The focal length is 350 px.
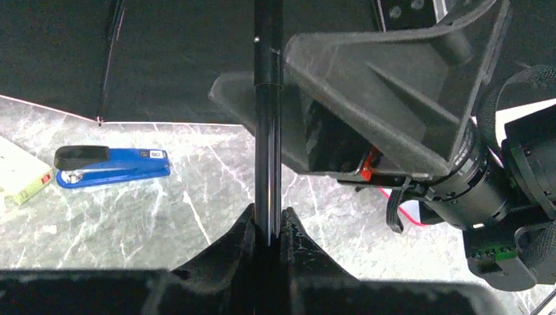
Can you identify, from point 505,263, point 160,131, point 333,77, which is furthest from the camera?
point 160,131

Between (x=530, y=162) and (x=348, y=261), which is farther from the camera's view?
(x=348, y=261)

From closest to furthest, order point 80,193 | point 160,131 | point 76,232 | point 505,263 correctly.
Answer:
point 505,263 < point 76,232 < point 80,193 < point 160,131

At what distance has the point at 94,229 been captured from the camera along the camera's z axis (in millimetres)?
467

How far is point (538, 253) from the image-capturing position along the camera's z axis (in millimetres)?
229

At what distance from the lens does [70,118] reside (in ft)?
1.857

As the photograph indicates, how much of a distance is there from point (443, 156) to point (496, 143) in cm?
11.4

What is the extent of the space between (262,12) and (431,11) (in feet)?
0.509

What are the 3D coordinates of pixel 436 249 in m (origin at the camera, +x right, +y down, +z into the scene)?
(0.285, 0.164, 0.600)

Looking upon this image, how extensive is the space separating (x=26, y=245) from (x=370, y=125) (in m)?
0.480

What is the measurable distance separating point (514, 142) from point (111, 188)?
49.7 cm

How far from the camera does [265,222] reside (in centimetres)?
10.8

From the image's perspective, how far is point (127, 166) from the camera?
50.4 centimetres

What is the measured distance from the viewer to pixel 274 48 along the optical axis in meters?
0.118

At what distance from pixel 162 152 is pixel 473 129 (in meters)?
0.439

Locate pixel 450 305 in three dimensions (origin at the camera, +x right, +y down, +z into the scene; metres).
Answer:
(0.017, 0.014, 0.032)

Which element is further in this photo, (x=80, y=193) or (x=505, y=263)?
(x=80, y=193)

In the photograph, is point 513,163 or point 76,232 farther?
point 76,232

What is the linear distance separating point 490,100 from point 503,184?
2.20 inches

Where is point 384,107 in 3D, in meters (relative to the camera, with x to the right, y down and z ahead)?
(0.042, -0.020, 0.134)

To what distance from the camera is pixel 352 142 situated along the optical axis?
0.195m

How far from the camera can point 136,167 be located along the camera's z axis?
0.513m

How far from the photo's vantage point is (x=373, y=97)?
13.2 cm
